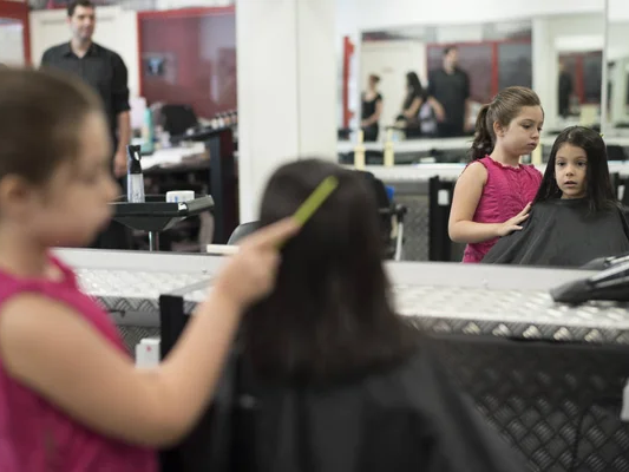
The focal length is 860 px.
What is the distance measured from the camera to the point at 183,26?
8139 mm

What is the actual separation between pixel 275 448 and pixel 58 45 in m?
2.36

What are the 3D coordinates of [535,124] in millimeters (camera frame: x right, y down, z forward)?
(655, -331, 2542)

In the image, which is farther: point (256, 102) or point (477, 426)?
point (256, 102)

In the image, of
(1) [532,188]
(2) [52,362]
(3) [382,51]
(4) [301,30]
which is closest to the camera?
(2) [52,362]

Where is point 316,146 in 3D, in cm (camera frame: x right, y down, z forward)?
(1, -32, 312)

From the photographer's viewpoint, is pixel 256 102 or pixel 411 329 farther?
pixel 256 102

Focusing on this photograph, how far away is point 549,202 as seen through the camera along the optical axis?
237cm

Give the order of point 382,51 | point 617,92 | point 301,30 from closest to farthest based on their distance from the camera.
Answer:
1. point 301,30
2. point 617,92
3. point 382,51

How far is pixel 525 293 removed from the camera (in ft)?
6.63

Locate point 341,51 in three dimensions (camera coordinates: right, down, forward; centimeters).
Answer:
(18, -123, 569)

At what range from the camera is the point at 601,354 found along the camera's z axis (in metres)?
1.78

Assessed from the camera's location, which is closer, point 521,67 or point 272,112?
point 272,112

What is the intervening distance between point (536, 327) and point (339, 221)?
28.6 inches

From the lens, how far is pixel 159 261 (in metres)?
2.43

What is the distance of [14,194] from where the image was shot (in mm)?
961

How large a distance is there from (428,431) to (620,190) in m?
1.96

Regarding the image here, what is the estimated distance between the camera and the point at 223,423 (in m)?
1.22

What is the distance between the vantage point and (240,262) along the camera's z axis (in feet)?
3.43

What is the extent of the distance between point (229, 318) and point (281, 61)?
6.71ft

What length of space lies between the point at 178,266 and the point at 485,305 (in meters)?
0.91

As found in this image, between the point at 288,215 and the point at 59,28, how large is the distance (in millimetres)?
2324

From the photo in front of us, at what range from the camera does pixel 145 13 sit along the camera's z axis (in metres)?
7.05
